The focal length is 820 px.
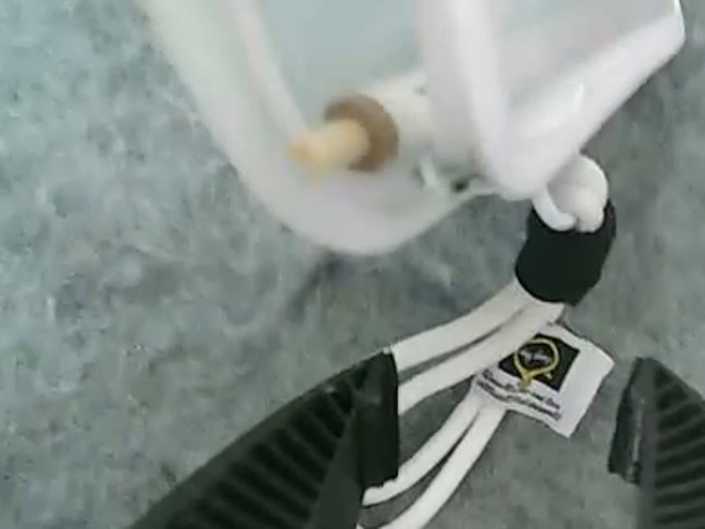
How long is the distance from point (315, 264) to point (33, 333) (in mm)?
72

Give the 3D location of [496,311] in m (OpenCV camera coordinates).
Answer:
(0.039, 0.013, 0.221)

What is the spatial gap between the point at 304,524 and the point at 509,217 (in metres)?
0.154

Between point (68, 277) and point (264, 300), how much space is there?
5.1cm

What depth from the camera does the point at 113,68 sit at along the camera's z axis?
0.249 meters

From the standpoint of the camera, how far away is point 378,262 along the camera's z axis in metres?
0.230

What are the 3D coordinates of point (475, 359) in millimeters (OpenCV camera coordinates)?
(32, 25, 215)

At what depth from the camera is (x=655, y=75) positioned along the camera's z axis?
0.838ft

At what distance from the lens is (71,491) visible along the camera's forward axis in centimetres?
21.0

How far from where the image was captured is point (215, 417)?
216mm

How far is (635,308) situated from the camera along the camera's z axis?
22.8 cm

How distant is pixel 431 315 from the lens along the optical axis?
0.226 m

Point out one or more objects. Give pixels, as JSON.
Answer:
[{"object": "white pull cord", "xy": [451, 375]}, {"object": "black bead", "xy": [565, 257]}]

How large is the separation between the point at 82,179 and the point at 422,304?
3.92 inches

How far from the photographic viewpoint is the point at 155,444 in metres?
0.214
